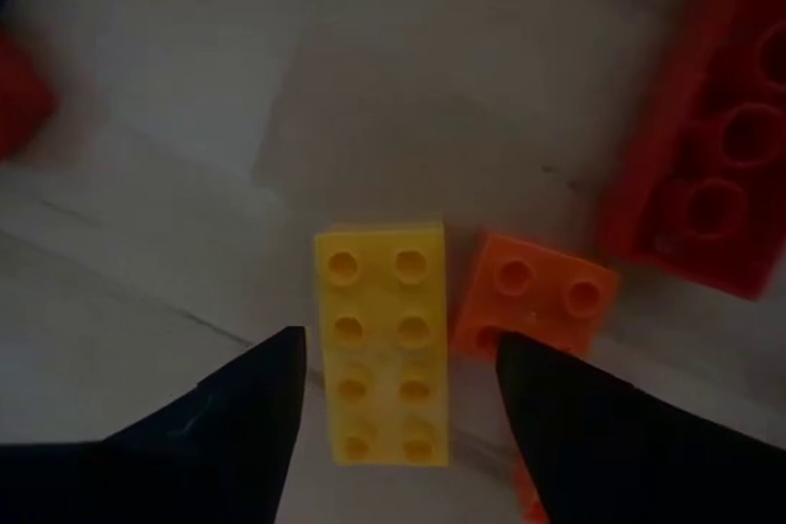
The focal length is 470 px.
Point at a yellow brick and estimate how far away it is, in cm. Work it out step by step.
Position in the image: (382, 264)
Edge pixels: (322, 347), (446, 344)
Span in pixels = √((446 - 322)² + (347 - 344)²) = 124 px
Physical span ≈ 3.1 cm
Distance from the camera = focal length · physical span / span in pixels = 470 · 3.1 / 124 = 11.8 cm
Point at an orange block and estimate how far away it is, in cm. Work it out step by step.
Position in the image: (540, 293)
Edge pixels: (467, 289), (596, 329)
Span in pixels = √((596 - 467)² + (329 - 289)²) = 135 px
Physical span ≈ 3.1 cm
Distance from the camera = focal length · physical span / span in pixels = 470 · 3.1 / 135 = 10.8 cm
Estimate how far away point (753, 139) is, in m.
0.096
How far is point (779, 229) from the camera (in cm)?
9.8
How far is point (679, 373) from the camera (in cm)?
12.9
